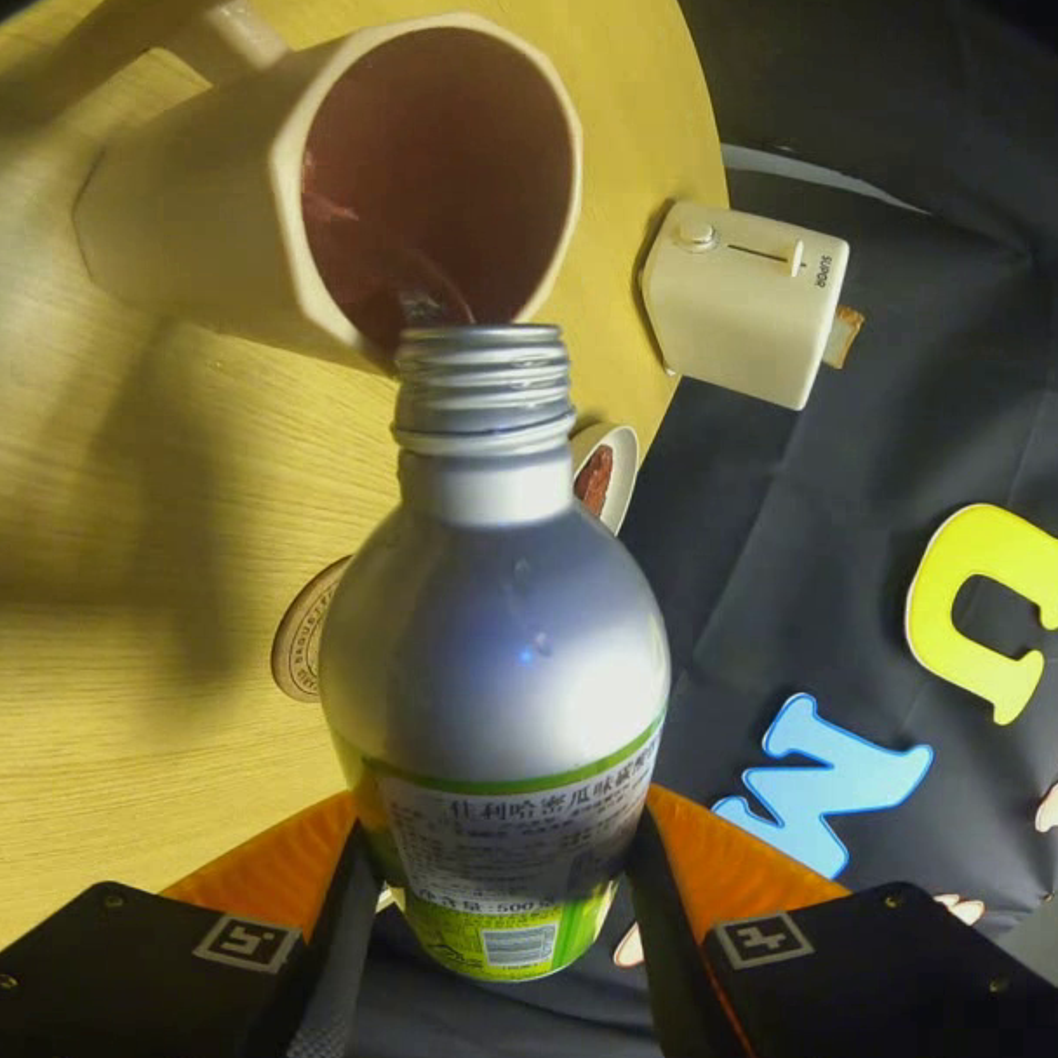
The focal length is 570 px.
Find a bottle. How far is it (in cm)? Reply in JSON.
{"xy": [493, 639], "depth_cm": 7.6}
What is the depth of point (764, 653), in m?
0.69
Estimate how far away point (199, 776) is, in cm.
21.8
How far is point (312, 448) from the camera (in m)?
0.22
